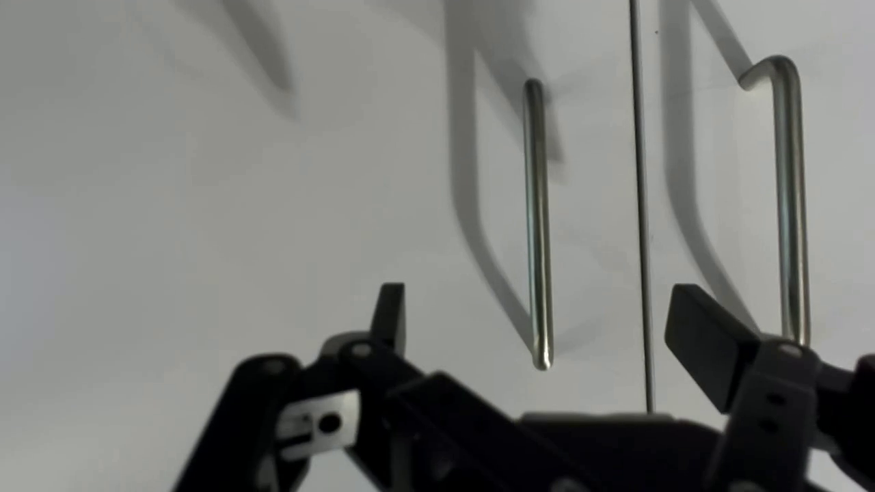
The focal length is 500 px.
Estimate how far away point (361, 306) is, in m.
0.218
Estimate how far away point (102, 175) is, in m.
0.233
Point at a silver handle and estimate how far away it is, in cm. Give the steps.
Position in the image: (776, 69)
Edges: (765, 58), (809, 316)
Size in pixels = √((809 − 765)² + (316 − 58)²) = 262 px
Real size ≈ 9.0 cm
Distance from the camera = focal length × real size ÷ size in pixels = 500 × 9.0 ÷ 262 = 17.2 cm
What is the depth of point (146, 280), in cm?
23.0
